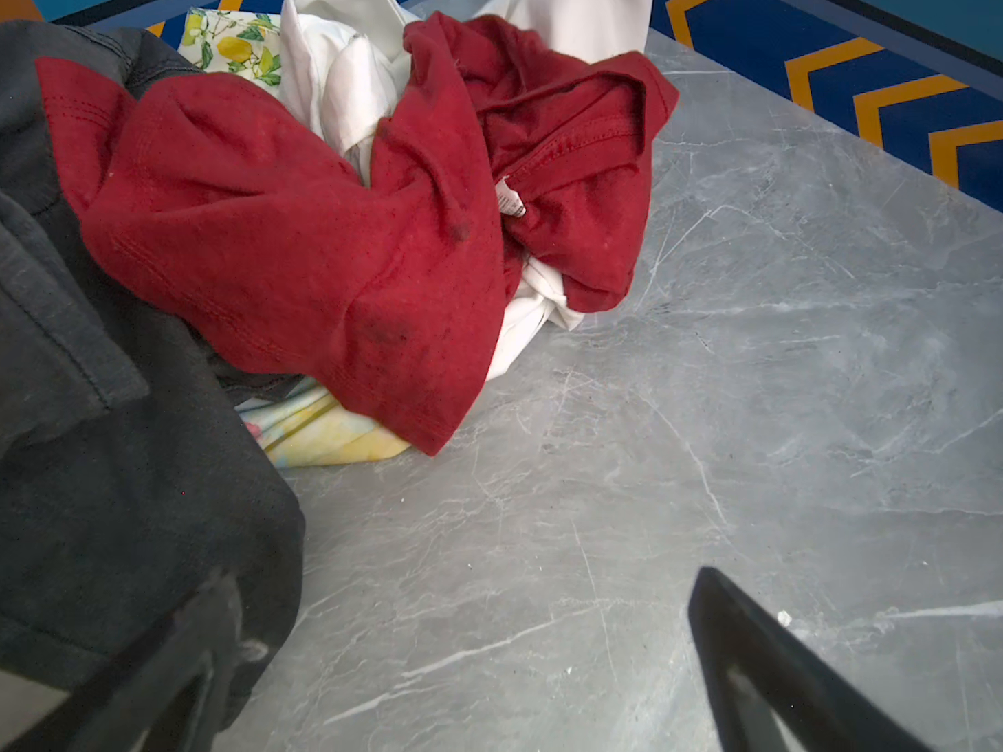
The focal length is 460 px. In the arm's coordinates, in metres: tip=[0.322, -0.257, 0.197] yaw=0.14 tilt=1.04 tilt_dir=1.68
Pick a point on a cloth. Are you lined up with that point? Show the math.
Cloth: at (380, 283)
Where the gripper would land if lowered vertically: (444, 631)
Gap right in the picture ≈ -0.035 m
Gap up in the picture ≈ 0.121 m
Picture right, in the arm's axes = (cos(yaw), sin(yaw)) = (cos(0.14), sin(0.14)) = (0.990, 0.140)
Picture up, in the arm's axes = (-sin(yaw), cos(yaw)) = (-0.140, 0.990)
Move = gap right * picture right + gap up * picture up = -0.035 * (0.990, 0.140) + 0.121 * (-0.140, 0.990) = (-0.052, 0.115) m
New position = tip + move = (0.322, -0.257) + (-0.052, 0.115) = (0.270, -0.142) m
Distance to move = sqrt((-0.052)^2 + 0.115^2) = 0.126 m
Lined up (within 0.02 m)? 0.126 >= 0.02, so no
